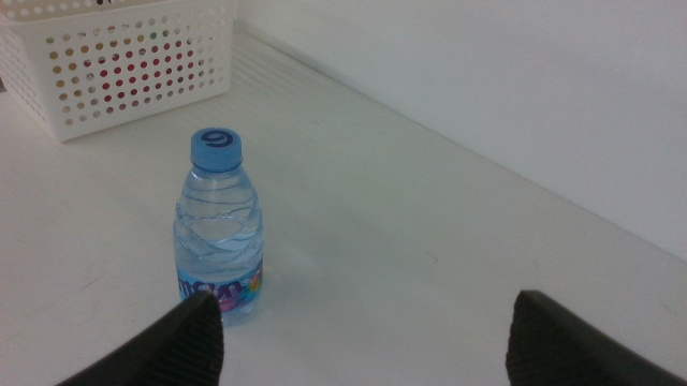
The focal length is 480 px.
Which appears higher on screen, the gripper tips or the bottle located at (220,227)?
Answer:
the bottle located at (220,227)
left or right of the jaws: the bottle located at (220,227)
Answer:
left
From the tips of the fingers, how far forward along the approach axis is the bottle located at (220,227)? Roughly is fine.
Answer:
approx. 19 centimeters
